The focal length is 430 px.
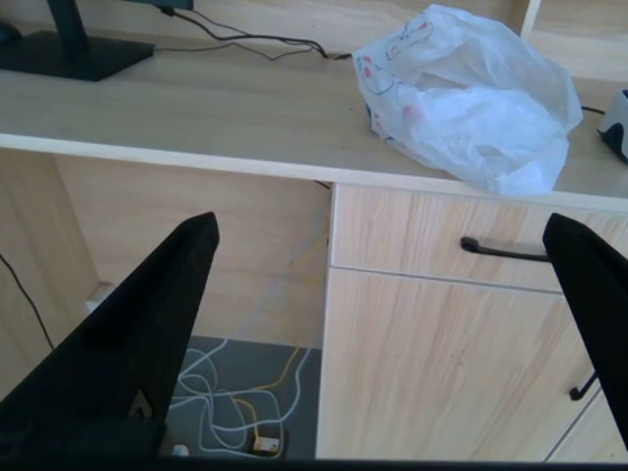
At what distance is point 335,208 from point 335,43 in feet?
1.568

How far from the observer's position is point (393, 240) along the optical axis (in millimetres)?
528

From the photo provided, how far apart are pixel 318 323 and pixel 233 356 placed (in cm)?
29.3

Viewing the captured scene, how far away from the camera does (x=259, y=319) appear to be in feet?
4.452

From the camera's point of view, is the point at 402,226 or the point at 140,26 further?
the point at 140,26

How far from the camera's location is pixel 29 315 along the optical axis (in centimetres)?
109.4

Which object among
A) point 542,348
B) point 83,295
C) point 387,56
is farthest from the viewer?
point 83,295

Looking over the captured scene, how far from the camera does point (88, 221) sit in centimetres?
120.6

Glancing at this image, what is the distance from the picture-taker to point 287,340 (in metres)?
1.394

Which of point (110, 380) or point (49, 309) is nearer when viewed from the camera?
point (110, 380)

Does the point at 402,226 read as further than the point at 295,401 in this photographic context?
No

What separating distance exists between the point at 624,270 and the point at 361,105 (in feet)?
1.906

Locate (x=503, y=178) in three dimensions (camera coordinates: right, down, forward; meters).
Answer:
(0.188, -0.057, 0.412)

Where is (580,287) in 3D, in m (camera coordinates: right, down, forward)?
(0.070, 0.014, 0.107)

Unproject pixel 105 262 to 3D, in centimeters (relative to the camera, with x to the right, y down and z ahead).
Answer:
(-59.3, 7.8, 129.9)

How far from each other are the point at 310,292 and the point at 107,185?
587mm

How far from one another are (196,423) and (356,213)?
96.2 cm

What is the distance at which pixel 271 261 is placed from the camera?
118.7 centimetres

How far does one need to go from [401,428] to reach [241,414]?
59.9cm

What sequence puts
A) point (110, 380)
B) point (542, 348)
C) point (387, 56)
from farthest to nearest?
point (542, 348) > point (387, 56) > point (110, 380)

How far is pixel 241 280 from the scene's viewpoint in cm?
125.8

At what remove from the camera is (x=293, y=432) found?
3.880ft

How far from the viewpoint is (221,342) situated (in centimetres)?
142.1
